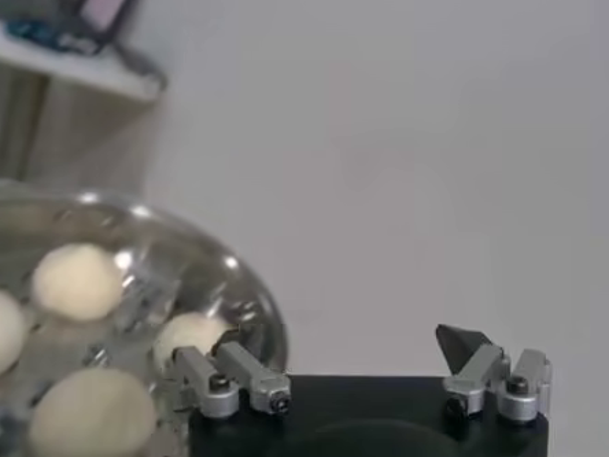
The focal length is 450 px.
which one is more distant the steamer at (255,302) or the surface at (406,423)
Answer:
the steamer at (255,302)
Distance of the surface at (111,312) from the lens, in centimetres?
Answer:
43.8 cm
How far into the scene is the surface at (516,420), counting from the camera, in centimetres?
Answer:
14.0 cm
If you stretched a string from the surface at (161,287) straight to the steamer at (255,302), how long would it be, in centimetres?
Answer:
13.0 cm
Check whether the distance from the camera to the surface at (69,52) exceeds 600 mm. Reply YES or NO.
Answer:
YES
